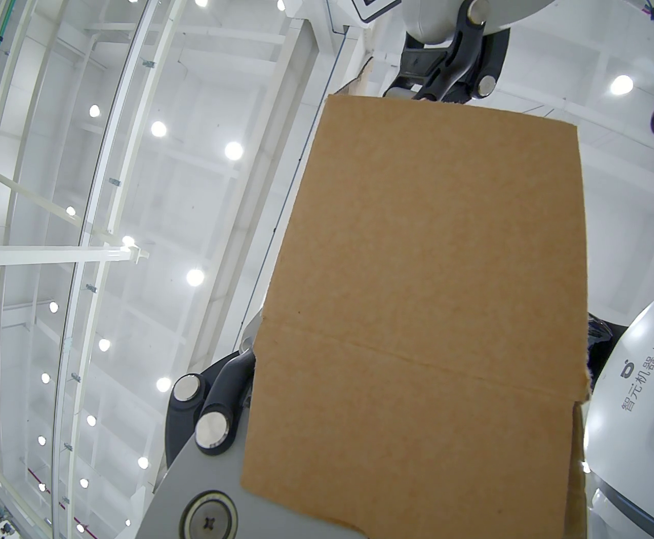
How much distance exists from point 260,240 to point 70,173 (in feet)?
9.39

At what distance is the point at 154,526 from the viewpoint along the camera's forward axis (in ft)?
0.14

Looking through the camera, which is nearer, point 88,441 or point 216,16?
point 216,16

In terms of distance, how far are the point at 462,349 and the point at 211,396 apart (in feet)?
0.22

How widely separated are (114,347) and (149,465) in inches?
93.91

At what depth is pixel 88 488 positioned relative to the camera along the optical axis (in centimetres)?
415.5

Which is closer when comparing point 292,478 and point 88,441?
point 292,478

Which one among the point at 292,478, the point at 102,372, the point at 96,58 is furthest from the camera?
the point at 102,372

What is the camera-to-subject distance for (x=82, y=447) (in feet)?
13.47

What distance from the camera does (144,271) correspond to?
11.512ft

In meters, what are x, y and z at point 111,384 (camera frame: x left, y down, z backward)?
(3.784, 2.010, -3.956)

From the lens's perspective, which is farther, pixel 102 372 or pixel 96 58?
pixel 102 372

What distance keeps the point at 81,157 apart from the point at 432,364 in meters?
4.85

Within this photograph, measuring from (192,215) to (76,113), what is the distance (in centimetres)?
211.5

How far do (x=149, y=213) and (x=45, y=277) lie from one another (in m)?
2.22

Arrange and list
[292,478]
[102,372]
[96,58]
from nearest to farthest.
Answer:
[292,478]
[96,58]
[102,372]

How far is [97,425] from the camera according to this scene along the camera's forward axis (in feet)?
13.33

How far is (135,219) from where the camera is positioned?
10.841ft

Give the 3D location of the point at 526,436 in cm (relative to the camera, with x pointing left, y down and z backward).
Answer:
(-3.9, 3.3, -4.8)

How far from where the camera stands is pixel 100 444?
4.15 meters

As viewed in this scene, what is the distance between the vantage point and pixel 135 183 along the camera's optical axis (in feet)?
10.48

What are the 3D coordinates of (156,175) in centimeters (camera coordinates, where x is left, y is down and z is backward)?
(239.8, -130.2, -317.6)

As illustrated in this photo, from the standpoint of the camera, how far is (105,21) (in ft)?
8.27
